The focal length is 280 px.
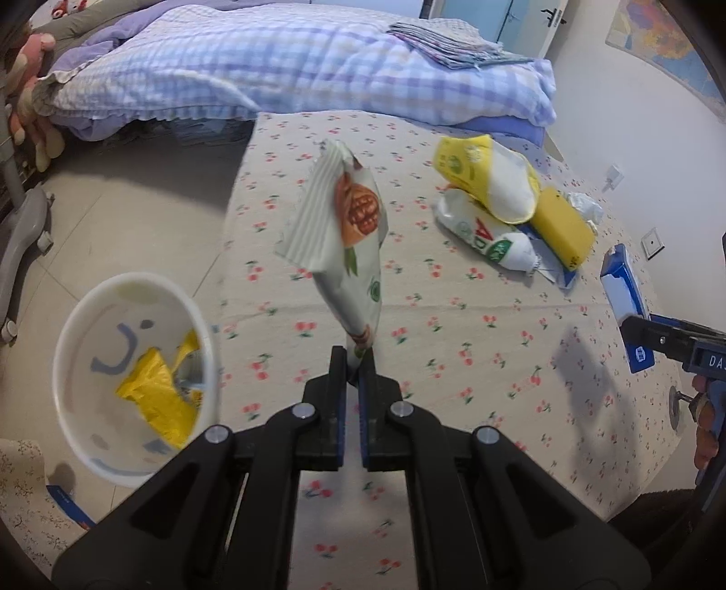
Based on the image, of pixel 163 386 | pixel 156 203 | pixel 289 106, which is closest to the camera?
pixel 163 386

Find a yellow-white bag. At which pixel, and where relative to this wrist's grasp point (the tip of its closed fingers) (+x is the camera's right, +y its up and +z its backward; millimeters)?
(490, 177), offset (111, 121, -62)

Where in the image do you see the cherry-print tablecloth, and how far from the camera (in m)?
(454, 327), 0.206 m

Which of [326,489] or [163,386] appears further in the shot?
[163,386]

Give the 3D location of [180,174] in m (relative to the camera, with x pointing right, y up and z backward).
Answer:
(-0.519, 0.338, -0.683)

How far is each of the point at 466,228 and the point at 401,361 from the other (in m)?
0.136

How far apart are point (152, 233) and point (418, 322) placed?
68.4cm

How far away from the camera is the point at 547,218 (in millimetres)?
229

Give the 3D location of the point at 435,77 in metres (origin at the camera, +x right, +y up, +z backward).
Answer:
(0.118, 0.295, -0.303)

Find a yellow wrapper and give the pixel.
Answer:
(159, 400)

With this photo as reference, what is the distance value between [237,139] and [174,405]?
0.834 metres

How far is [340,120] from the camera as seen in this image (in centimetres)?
33.5

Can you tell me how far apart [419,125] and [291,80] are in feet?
0.769

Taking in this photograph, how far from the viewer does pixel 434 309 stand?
8.30 inches

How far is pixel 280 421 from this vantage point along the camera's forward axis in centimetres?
6.9

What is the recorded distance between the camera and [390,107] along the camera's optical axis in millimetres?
355

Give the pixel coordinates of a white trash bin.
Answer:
(90, 408)

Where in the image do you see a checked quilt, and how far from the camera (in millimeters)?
(272,68), 371 millimeters

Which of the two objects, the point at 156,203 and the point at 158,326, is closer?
the point at 158,326

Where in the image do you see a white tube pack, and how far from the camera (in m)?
(490, 236), 0.230 m

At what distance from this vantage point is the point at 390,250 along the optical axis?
23.3 cm

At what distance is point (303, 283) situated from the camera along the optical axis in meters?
0.210

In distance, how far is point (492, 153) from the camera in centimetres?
20.5
